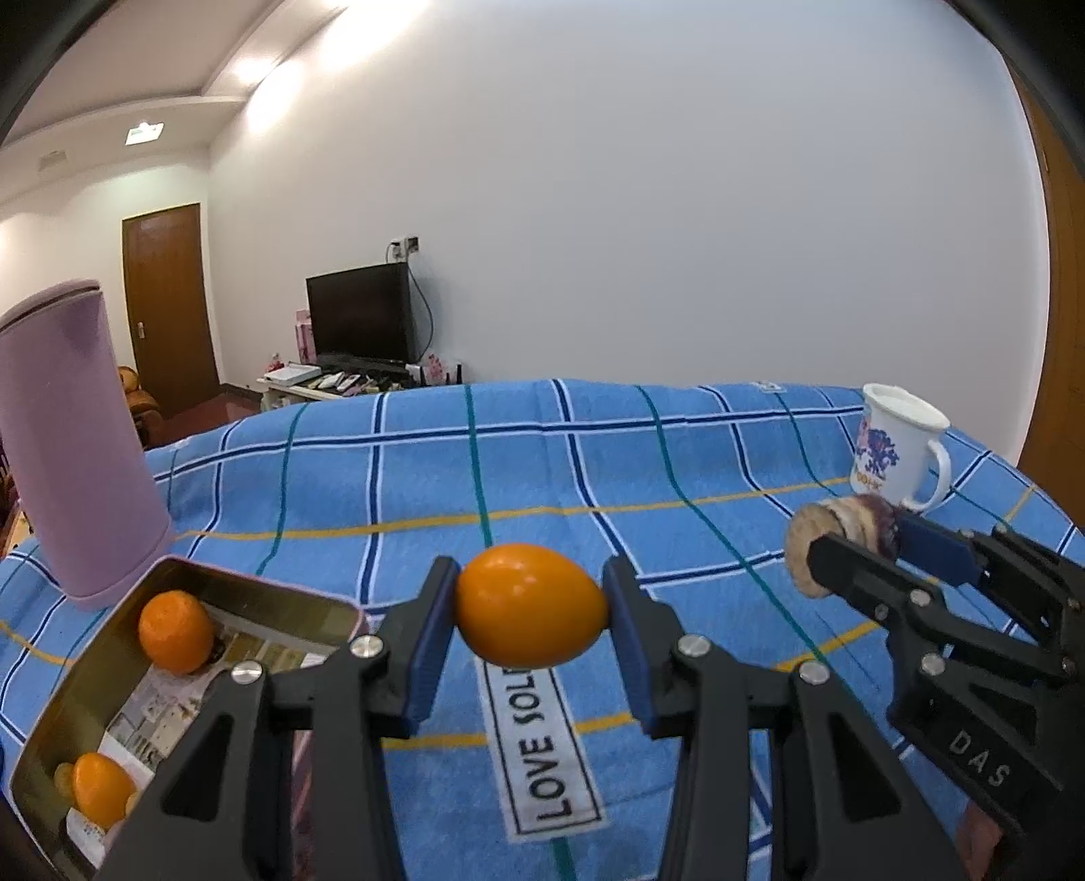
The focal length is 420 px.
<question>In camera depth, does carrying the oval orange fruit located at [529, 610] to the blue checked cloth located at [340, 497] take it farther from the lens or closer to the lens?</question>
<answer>Farther</answer>
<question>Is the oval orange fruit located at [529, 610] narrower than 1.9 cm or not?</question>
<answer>No</answer>
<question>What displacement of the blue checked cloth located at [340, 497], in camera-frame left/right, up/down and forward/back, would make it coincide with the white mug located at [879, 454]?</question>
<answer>Right: 44.4 cm; up: 3.3 cm; back: 1.4 cm</answer>
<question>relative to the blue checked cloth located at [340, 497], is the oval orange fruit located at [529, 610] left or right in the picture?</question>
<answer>Right</answer>
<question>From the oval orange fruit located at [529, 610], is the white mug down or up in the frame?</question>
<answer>Up</answer>
